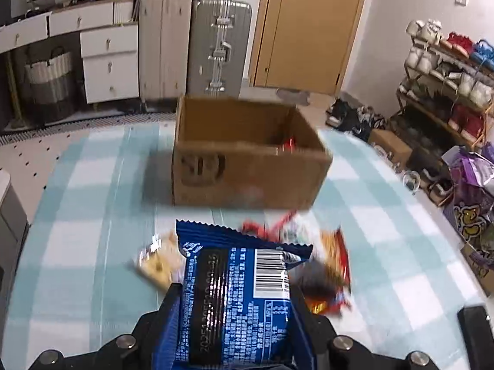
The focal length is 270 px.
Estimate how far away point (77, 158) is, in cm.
49.9
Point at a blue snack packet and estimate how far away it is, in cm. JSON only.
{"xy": [237, 302], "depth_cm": 10.8}
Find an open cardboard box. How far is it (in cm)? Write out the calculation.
Pixel: (246, 153)
Endpoints: (172, 148), (332, 161)
Size in the image = sqrt((332 - 172)^2 + (161 - 148)^2) = 161 px
True size ≈ 23.4 cm
Depth = focal length * true size / size in the image = 270 * 23.4 / 161 = 39.2 cm
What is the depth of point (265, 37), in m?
2.130
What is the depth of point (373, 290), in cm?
37.3
